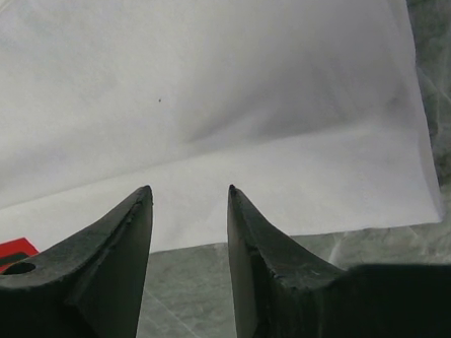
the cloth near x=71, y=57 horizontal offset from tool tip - Left by 0.052 m
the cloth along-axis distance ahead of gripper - 0.057 m
